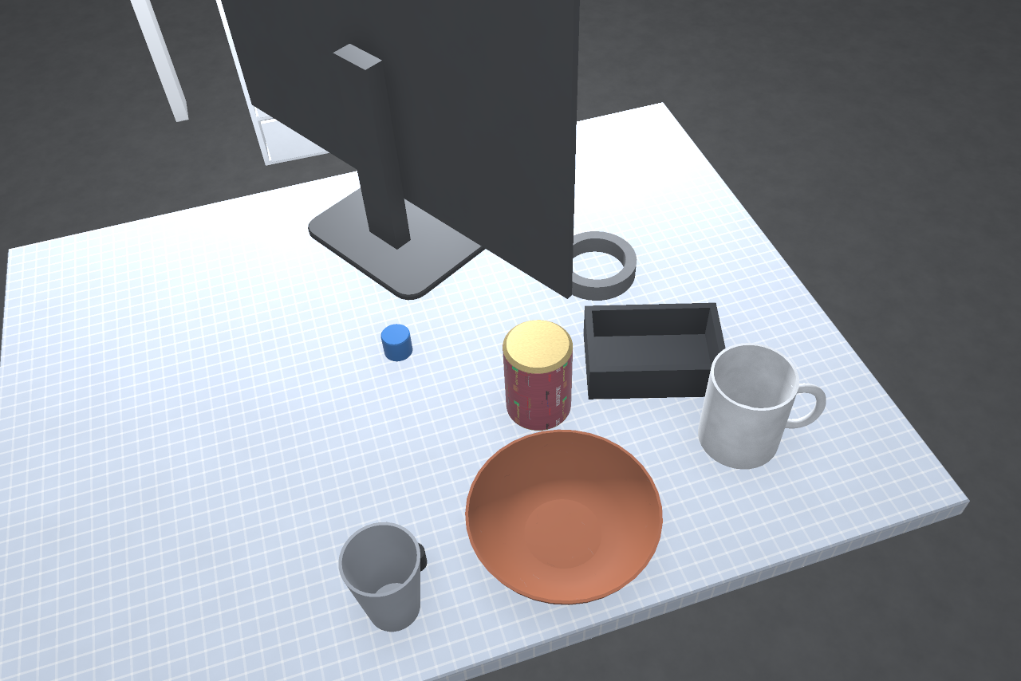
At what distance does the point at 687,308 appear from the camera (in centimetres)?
104.0

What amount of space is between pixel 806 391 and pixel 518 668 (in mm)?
924

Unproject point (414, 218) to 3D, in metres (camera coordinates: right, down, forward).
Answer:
(-0.132, -0.168, 1.221)

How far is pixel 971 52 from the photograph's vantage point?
2.85m

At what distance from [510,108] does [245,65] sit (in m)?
0.53

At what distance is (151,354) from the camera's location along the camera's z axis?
1.09m

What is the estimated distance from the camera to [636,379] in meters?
0.99

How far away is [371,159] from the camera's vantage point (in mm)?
1086

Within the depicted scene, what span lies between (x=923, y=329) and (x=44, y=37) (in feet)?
9.78

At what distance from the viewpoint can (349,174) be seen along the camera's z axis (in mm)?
1305

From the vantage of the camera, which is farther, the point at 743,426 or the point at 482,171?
the point at 482,171

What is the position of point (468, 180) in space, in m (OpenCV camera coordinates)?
(-0.048, -0.182, 1.013)

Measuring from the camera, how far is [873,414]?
993 mm

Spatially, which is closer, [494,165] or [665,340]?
[494,165]

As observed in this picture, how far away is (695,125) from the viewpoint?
2.65 metres

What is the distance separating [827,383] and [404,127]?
0.57 m

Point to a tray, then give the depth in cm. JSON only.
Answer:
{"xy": [650, 346], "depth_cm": 106.5}

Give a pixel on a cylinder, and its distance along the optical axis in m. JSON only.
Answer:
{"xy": [396, 342], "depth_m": 1.045}

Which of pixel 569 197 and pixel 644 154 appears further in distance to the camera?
pixel 644 154
